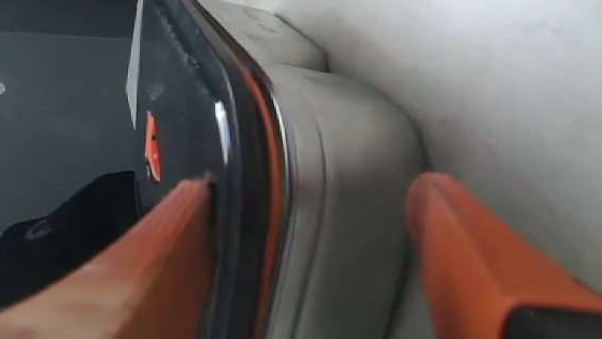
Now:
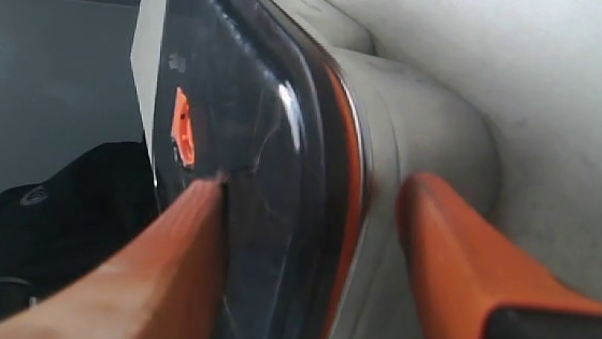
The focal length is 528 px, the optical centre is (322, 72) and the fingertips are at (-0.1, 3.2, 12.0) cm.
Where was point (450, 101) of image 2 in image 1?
[382, 106]
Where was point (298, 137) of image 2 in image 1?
[228, 146]
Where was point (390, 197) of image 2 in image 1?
[317, 195]
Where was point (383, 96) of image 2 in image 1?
[312, 105]
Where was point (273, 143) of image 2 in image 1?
[211, 156]
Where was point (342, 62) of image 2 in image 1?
[275, 78]
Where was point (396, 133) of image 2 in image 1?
[322, 138]
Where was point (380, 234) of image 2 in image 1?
[310, 228]
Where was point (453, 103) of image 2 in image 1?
[384, 108]
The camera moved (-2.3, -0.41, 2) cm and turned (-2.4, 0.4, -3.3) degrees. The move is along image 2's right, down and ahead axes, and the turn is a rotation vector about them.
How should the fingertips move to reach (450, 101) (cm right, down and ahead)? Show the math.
Same point in image 1: (382, 106)
Lens distortion: small
Corrected for the turn = (382, 106) rotated by (2.4, -0.4, 3.3) degrees = (377, 87)
Disparity in x = 377 - 450 = -73 px
Pixels from centre = 377 - 322 = 55 px
Depth = (focal length × move right - pixels from centre × move ahead) / disparity = (528 × (-2.3) - 55 × 2) / (-73) = (-1214.4 - 110) / (-73) = -1324.4 / (-73) = 18.1 cm
Right of the camera = (x - centre x) × depth / focal length = (450 - 322) × 18.1 / 528 = 4.4 cm
Down from the camera = (y - centre y) × depth / focal length = (101 - 72) × 18.1 / 528 = 1.0 cm
Offset = (right, down, depth) - fingertips = (4.4, 1.0, 18.1) - (-0.1, 3.2, 12.0) = (4.5, -2.2, 6.1) cm
Between the fingers? no
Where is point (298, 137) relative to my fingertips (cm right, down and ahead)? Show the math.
Same point in image 1: (228, 146)
Lens distortion: small
Corrected for the turn = (228, 146) rotated by (2.4, -0.4, 3.3) degrees = (221, 118)
Disparity in x = 221 - 298 = -77 px
Pixels from centre = 221 - 322 = -101 px
Depth = (focal length × move right - pixels from centre × move ahead) / disparity = (528 × (-2.3) - (-101) × 2) / (-77) = (-1214.4 - (-202)) / (-77) = -1012.4 / (-77) = 13.1 cm
Right of the camera = (x - centre x) × depth / focal length = (298 - 322) × 13.1 / 528 = -0.6 cm
Down from the camera = (y - centre y) × depth / focal length = (137 - 72) × 13.1 / 528 = 1.6 cm
Offset = (right, down, depth) - fingertips = (-0.6, 1.6, 13.1) - (-0.1, 3.2, 12.0) = (-0.5, -1.6, 1.1) cm
Between the fingers? no
